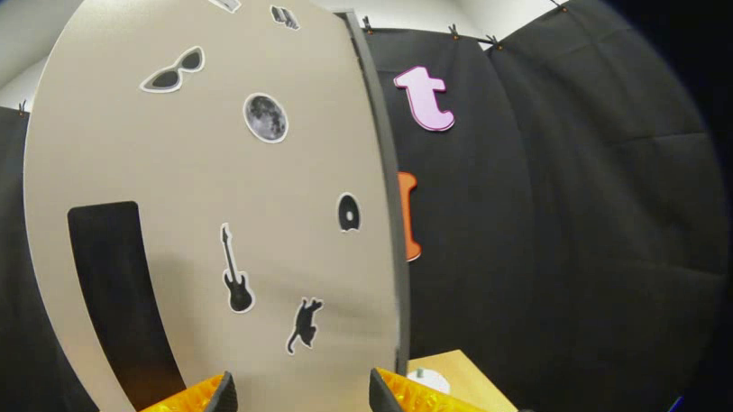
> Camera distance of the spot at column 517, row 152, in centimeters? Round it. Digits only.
106
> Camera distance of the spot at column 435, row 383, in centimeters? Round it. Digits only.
52
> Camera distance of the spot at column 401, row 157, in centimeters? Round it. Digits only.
98
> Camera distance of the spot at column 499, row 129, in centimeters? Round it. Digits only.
106
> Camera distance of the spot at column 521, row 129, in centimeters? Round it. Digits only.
106
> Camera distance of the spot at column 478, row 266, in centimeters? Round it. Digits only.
100
